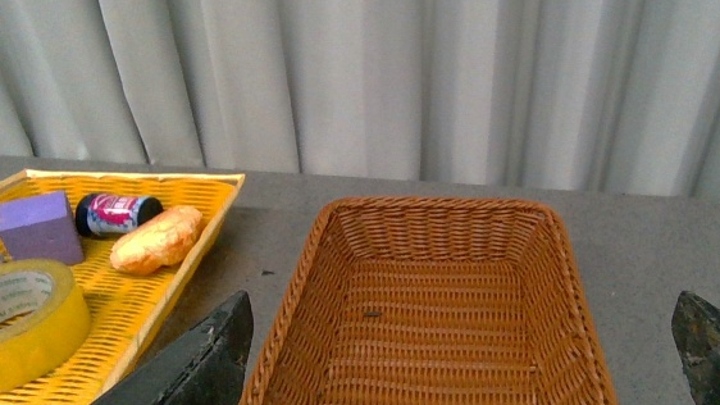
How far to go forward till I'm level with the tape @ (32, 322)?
Close to 0.221 metres.
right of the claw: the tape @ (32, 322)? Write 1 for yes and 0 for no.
0
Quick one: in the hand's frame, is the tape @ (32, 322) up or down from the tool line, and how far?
It's 0.226 metres down.
